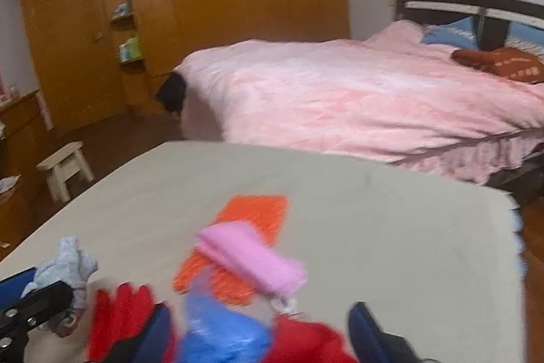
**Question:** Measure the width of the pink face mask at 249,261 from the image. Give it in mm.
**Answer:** I'd say 34 millimetres.

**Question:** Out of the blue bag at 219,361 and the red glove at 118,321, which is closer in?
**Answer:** The blue bag sits closer.

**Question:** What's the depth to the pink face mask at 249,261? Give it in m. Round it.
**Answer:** Roughly 0.22 metres from the viewpoint.

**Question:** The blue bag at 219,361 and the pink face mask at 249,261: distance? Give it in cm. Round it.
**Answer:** Just about 8 centimetres.

